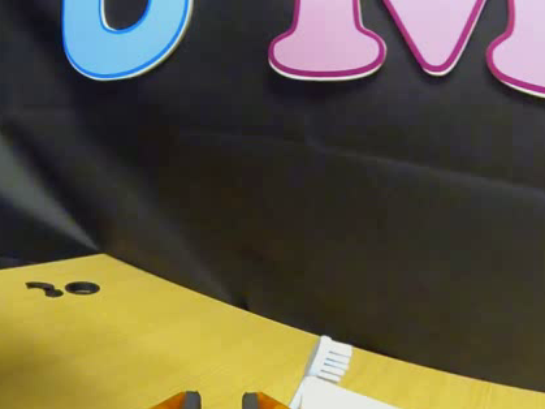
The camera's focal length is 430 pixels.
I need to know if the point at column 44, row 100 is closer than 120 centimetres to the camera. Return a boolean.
True
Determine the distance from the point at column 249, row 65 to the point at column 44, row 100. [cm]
Approximately 41.7 centimetres.
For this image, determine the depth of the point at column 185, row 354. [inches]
Approximately 16.1 inches.
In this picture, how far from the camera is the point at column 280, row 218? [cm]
Approximately 46.5 centimetres.
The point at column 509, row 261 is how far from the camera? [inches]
Approximately 13.1 inches.
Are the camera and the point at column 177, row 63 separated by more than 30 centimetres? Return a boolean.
True
